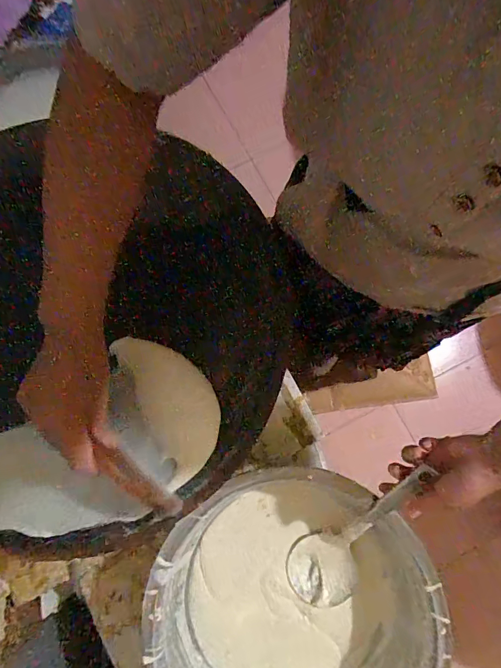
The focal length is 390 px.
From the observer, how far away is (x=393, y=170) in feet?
1.307

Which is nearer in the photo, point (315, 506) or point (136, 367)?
point (136, 367)

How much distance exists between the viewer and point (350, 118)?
0.344 m

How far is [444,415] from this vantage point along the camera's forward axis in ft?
4.291

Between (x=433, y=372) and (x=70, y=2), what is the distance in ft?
4.596

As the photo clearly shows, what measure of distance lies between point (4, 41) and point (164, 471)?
101.3 centimetres

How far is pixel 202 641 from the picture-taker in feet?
2.163

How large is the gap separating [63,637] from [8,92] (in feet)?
3.318

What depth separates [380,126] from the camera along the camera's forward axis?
352mm

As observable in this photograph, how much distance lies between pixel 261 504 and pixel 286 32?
2.174 ft

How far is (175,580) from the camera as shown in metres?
0.629

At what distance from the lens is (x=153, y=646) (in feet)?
1.822

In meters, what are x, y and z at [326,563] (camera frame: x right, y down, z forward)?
(0.128, 0.388, 0.680)

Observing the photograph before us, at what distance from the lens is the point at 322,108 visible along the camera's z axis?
33.2 centimetres

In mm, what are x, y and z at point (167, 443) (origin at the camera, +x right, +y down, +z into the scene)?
(-95, 124, 445)

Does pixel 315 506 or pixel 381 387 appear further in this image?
pixel 381 387

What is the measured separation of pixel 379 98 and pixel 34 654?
938mm

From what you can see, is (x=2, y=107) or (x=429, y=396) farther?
(x=429, y=396)

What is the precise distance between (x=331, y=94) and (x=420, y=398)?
1179 mm

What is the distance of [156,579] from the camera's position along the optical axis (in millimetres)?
565

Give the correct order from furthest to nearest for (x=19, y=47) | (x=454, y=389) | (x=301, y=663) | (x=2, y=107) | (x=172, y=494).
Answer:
1. (x=454, y=389)
2. (x=19, y=47)
3. (x=2, y=107)
4. (x=301, y=663)
5. (x=172, y=494)

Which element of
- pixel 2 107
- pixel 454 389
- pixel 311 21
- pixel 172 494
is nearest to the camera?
pixel 311 21

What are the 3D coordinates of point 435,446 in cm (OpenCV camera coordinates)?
(22.6, 13.8, 49.3)
